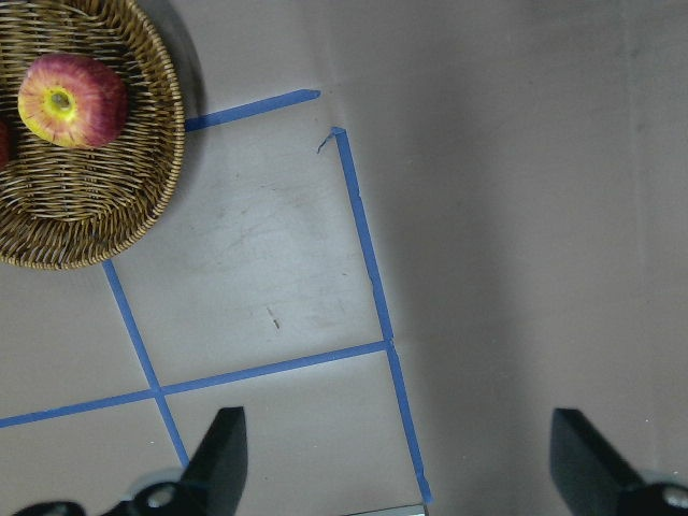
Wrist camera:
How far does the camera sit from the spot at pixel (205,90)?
about 0.407 m
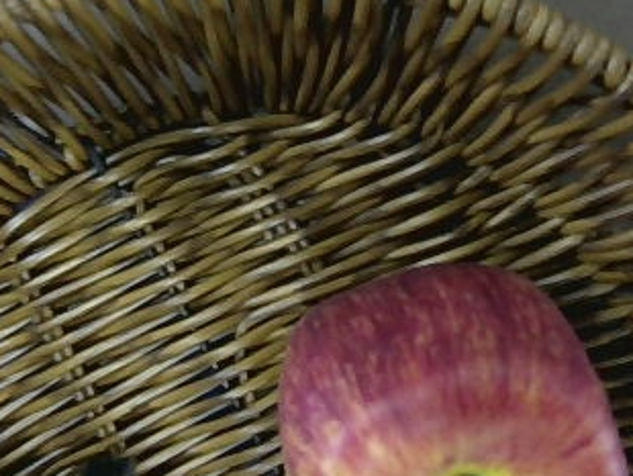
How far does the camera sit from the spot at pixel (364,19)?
about 0.173 m
